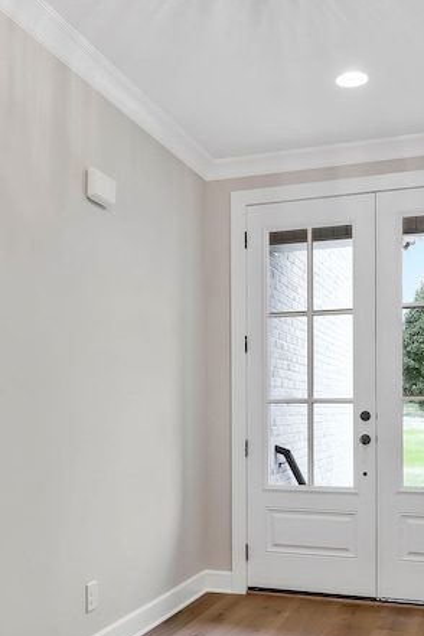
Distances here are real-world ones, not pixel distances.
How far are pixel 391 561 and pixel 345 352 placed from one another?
3.79ft

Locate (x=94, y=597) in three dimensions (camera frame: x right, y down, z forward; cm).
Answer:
(-49, 116, 294)

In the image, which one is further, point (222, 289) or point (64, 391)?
point (222, 289)

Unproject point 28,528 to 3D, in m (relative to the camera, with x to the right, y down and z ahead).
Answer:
(-0.65, 0.75, 2.55)

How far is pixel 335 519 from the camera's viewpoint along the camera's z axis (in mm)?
3926

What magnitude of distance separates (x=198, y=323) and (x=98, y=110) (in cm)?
138

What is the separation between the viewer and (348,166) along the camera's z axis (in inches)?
164

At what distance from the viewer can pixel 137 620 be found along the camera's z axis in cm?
328

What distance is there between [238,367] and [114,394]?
3.75ft

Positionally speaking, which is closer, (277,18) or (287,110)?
(277,18)

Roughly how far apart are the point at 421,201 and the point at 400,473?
145 cm

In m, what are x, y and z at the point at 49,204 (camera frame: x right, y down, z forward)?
(-0.60, -0.41, 2.84)

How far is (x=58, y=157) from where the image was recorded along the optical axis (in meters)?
2.93

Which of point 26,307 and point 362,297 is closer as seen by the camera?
point 26,307

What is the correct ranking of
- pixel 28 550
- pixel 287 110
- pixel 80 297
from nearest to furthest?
pixel 28 550 → pixel 80 297 → pixel 287 110

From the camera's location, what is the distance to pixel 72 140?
304 centimetres

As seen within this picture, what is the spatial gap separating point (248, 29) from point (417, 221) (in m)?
1.52

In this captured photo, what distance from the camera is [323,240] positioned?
13.6ft

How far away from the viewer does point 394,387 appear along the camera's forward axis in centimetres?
387

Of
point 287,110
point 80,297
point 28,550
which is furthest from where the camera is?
point 287,110

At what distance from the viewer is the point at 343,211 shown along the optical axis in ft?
13.5

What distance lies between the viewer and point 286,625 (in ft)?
11.3

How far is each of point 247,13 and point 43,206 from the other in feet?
3.33
